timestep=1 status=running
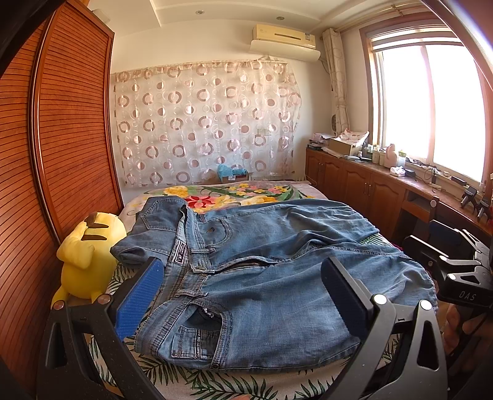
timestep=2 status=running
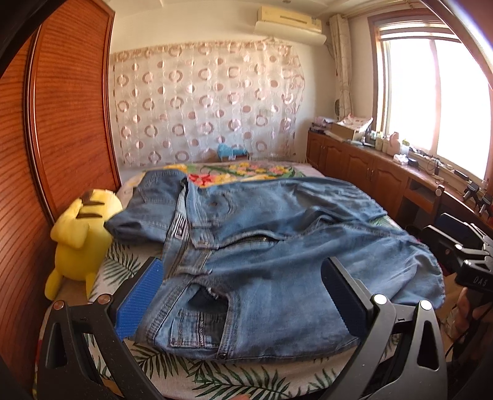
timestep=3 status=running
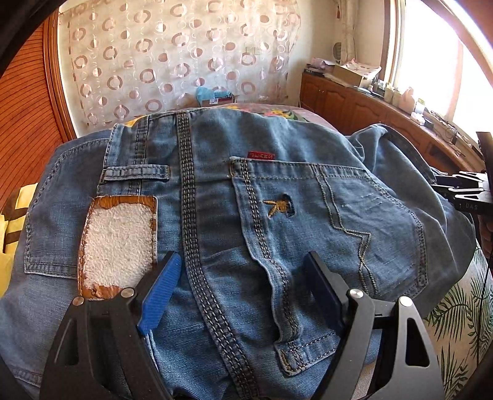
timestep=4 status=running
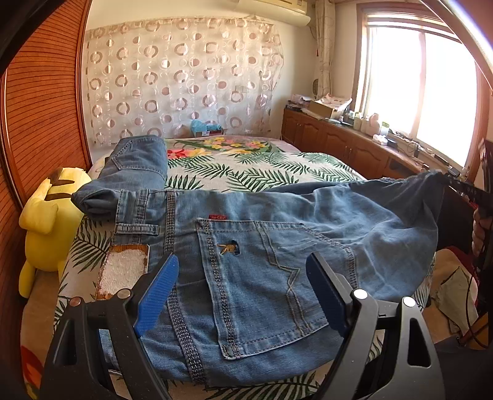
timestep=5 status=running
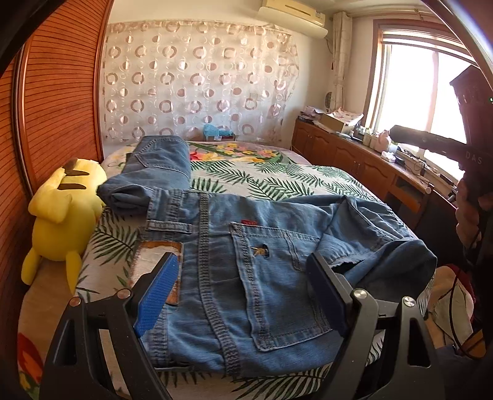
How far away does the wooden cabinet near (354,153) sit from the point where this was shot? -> Around 1.353 metres.
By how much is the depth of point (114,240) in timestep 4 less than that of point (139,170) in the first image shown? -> 1.687 metres.
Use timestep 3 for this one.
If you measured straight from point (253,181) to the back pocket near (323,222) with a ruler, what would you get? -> Around 0.056 metres.
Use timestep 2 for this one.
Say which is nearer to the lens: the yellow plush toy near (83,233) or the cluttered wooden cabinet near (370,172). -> The yellow plush toy.
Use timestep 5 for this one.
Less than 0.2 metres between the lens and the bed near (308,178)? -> No.
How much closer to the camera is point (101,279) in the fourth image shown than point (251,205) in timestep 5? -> 0.112 metres.
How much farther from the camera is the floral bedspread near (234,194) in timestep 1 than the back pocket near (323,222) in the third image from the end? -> 1.200 metres.
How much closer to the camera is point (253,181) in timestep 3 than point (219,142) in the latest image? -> 1.251 metres.
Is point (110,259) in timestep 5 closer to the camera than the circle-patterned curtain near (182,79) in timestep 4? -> Yes.
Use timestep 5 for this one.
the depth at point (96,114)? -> Around 0.780 metres.
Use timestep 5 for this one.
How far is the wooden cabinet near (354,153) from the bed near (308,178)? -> Around 1.239 metres.
